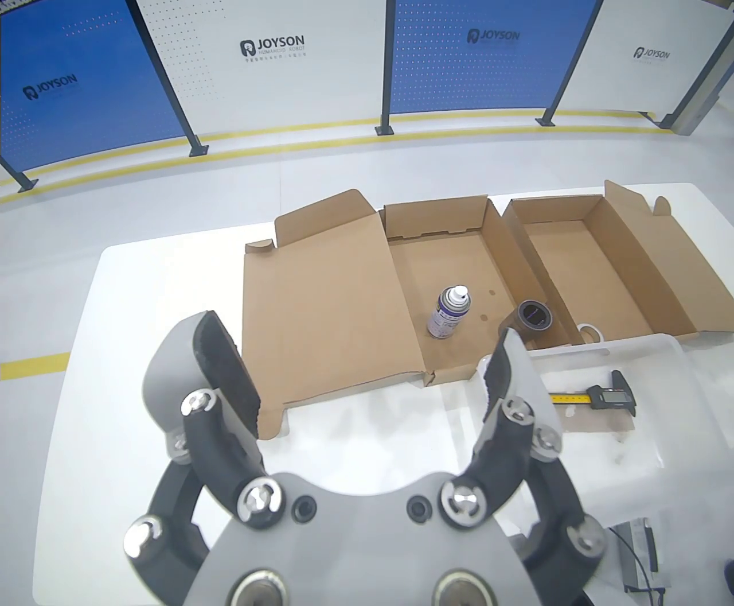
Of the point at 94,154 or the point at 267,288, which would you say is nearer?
the point at 267,288

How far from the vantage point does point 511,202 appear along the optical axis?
0.522 metres

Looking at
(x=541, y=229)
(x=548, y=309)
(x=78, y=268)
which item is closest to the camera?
(x=548, y=309)

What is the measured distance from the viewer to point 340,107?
79.99 inches

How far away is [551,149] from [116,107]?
317.7 centimetres

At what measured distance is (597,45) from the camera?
177.6 centimetres

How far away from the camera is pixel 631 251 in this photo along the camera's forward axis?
48.8cm

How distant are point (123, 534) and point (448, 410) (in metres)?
0.470

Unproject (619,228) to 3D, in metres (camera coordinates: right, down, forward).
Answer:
(0.506, -0.168, 0.507)

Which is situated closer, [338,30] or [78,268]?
[78,268]

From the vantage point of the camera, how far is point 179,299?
491 millimetres

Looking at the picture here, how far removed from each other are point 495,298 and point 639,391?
269 millimetres

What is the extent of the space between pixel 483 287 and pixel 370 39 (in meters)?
2.104

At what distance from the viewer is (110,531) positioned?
1.070ft

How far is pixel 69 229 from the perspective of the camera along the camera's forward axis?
5.442 ft

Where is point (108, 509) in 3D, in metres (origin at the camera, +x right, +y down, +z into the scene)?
(-0.341, 0.265, 0.338)

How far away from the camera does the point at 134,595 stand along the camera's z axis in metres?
0.294

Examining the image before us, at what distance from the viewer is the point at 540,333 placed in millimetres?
394

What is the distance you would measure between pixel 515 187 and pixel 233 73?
6.669 ft

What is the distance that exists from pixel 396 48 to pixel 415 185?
0.936 metres

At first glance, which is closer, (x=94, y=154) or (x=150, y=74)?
(x=150, y=74)

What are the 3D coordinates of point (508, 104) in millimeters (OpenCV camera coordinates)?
(1226, -1726, 2162)

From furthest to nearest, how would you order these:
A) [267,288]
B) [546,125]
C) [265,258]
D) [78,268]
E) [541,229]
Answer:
1. [546,125]
2. [78,268]
3. [541,229]
4. [265,258]
5. [267,288]
